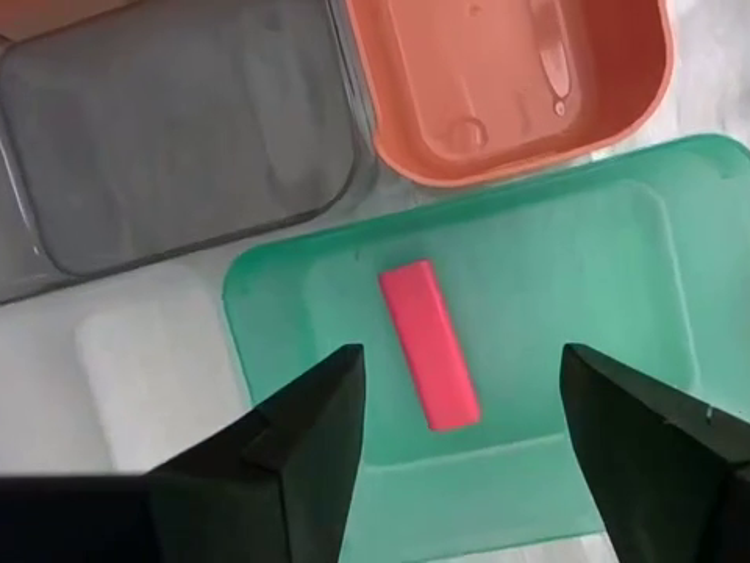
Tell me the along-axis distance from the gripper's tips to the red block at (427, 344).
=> 11.1 cm forward.
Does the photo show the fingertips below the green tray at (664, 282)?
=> Yes.
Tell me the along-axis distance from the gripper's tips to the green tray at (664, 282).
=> 12.3 cm forward.
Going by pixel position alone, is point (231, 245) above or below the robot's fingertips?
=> In the shot, point (231, 245) is above the robot's fingertips.
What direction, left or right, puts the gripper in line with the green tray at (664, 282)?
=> Looks like right.
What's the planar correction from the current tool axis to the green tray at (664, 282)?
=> The gripper should go 10.5 cm right and 2.7 cm down.
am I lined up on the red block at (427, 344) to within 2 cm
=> No
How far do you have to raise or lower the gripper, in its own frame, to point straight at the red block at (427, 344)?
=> For the arm to point straight at the red block at (427, 344), its up/down shift in the gripper's own frame is 5.2 cm down.
